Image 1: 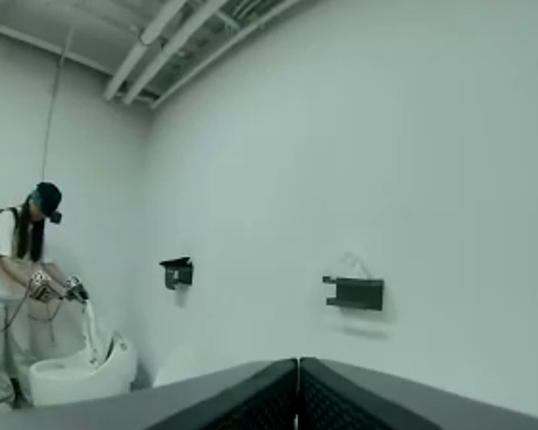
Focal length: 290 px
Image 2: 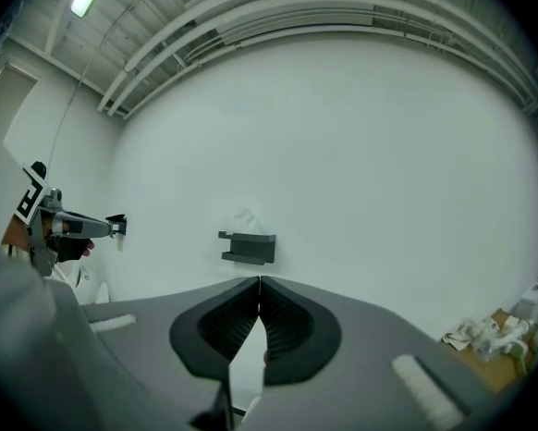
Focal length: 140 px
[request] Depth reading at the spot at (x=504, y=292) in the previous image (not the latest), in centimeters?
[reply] Estimated at 66.7 centimeters.
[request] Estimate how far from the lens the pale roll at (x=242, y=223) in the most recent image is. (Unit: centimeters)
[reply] That's 56.7 centimeters.
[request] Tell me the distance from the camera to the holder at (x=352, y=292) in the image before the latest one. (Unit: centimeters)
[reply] The holder at (x=352, y=292) in the image before the latest one sits about 100.5 centimeters away.
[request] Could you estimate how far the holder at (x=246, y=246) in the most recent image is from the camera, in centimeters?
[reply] Looks like 55.6 centimeters.
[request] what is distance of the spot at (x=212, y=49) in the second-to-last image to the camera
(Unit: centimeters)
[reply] I'd estimate 229.8 centimeters.
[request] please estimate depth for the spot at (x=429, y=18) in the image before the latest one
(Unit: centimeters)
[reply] 96.3 centimeters from the camera.
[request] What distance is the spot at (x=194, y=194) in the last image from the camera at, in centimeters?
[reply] About 64.8 centimeters.
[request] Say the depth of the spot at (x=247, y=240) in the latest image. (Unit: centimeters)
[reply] I'd say 44.7 centimeters.
